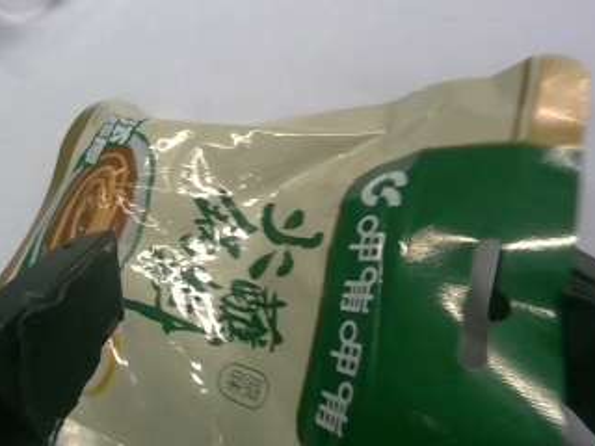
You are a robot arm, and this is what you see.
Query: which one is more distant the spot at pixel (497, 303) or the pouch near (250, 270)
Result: As for the spot at pixel (497, 303) and the pouch near (250, 270), the farther away is the pouch near (250, 270).
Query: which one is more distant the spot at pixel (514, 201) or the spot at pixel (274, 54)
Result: As for the spot at pixel (514, 201) and the spot at pixel (274, 54), the farther away is the spot at pixel (274, 54).
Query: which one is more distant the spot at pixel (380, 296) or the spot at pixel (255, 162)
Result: As for the spot at pixel (380, 296) and the spot at pixel (255, 162), the farther away is the spot at pixel (255, 162).
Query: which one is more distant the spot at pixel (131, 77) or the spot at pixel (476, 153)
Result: As for the spot at pixel (131, 77) and the spot at pixel (476, 153), the farther away is the spot at pixel (131, 77).
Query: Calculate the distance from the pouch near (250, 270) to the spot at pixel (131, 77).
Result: The distance from the pouch near (250, 270) to the spot at pixel (131, 77) is 12.8 cm.
